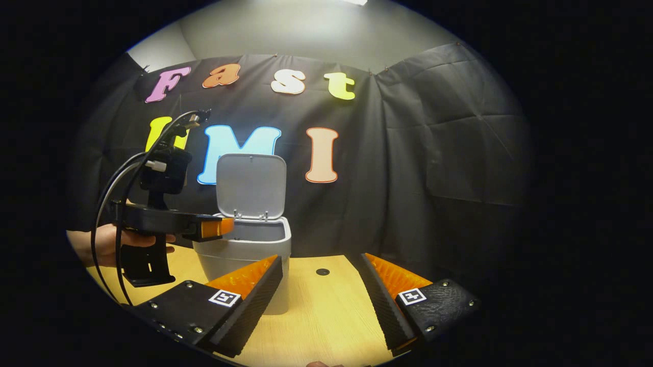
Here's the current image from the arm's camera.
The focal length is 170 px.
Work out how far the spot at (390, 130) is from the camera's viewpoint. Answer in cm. Approximately 85.9 cm.
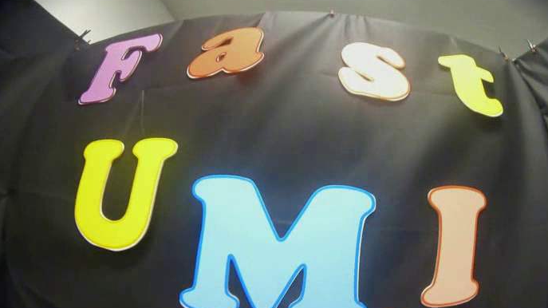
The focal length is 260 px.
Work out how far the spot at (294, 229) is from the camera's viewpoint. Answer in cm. Approximately 44.1 cm.
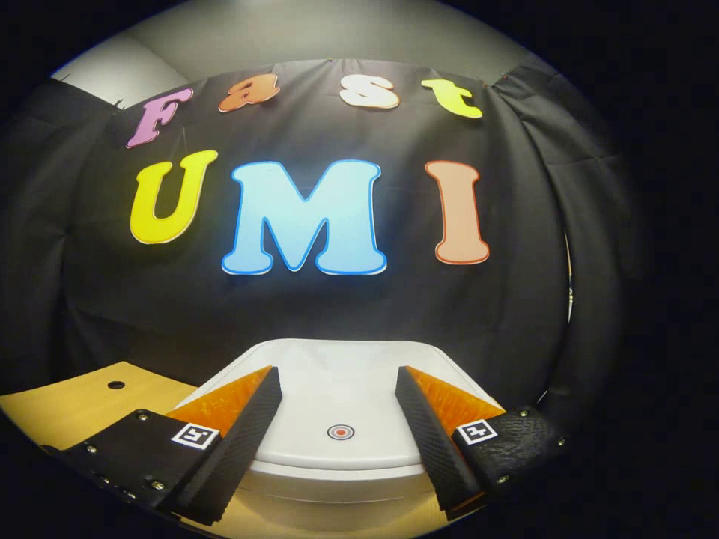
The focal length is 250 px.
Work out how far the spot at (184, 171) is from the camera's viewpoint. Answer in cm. Approximately 49.3 cm.
